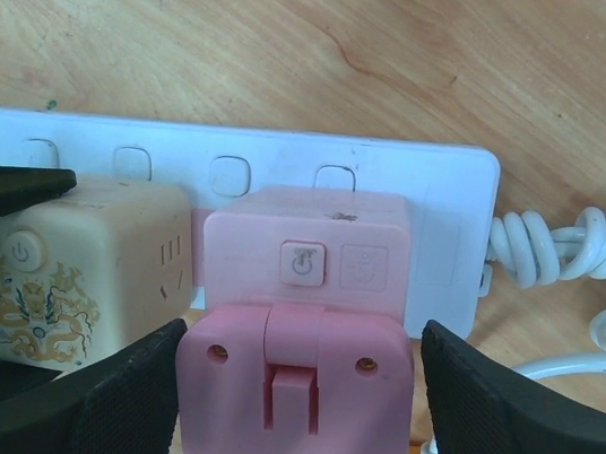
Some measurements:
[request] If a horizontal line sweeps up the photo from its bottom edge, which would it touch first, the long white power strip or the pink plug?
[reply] the pink plug
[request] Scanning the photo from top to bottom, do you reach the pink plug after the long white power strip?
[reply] yes
